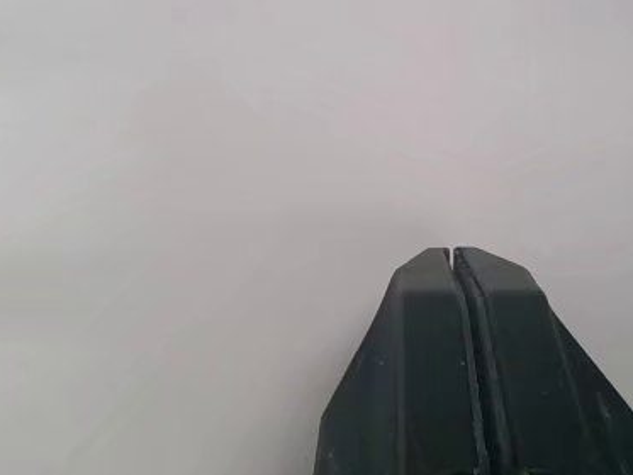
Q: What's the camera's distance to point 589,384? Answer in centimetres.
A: 6 cm.
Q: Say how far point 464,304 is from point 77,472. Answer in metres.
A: 0.06 m.
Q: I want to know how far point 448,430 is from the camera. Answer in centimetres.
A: 6 cm.
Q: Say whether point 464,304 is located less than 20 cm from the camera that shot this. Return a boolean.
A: True
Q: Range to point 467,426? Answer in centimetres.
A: 6 cm.
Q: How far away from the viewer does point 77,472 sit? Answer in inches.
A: 4 in.
